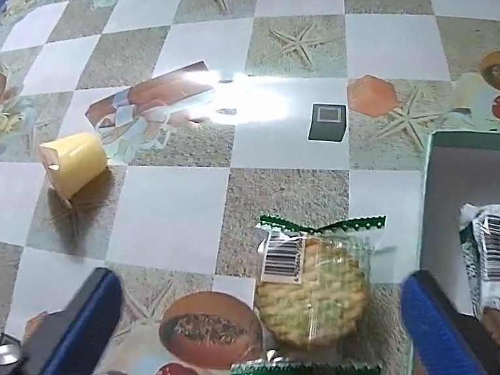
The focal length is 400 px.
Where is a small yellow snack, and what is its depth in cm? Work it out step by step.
Pixel: (321, 309)
Endpoints: (274, 336), (357, 258)
Span in the image = √((357 - 274)² + (336 - 258)²) = 114 px
Physical span ≈ 4.9 cm
Depth = focal length · physical span / span in the image = 400 · 4.9 / 114 = 17.2 cm
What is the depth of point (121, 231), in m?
0.217
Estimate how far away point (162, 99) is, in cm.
25.7
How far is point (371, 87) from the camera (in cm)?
23.2
